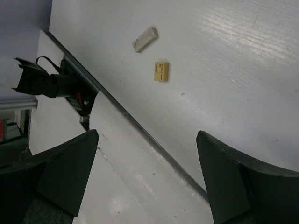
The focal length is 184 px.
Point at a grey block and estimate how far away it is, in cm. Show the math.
Position in the image: (145, 39)
Edges: (133, 48), (156, 30)
Apparent size = √((156 - 133)² + (48 - 30)²) = 29 px
True size ≈ 5.5 cm
Distance = focal length × true size / apparent size = 184 × 5.5 / 29 = 34.9 cm
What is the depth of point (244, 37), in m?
0.234
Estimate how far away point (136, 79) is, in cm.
37.1
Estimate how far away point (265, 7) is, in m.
0.215
